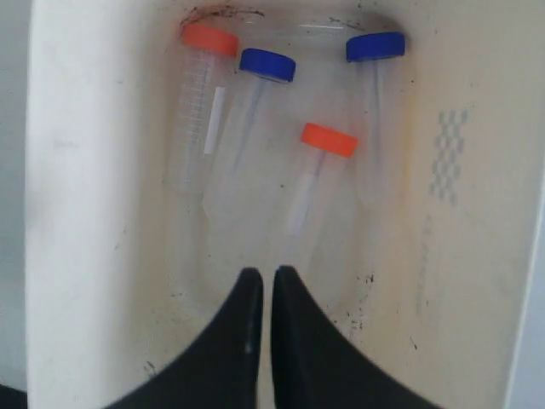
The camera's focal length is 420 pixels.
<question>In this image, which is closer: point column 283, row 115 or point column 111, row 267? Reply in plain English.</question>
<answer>That would be point column 111, row 267.</answer>
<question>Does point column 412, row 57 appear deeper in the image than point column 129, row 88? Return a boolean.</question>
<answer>True</answer>
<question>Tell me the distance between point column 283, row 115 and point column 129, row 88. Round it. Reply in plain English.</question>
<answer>That's roughly 0.10 m.</answer>
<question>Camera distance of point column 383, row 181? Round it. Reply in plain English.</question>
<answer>Approximately 0.28 m.</answer>
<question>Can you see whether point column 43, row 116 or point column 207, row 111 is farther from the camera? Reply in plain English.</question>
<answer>It would be point column 207, row 111.</answer>
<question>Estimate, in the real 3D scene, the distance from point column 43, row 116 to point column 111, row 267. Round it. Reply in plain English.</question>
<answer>Estimated: 0.09 m.</answer>
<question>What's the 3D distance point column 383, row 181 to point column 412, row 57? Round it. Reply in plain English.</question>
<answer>They're about 0.08 m apart.</answer>
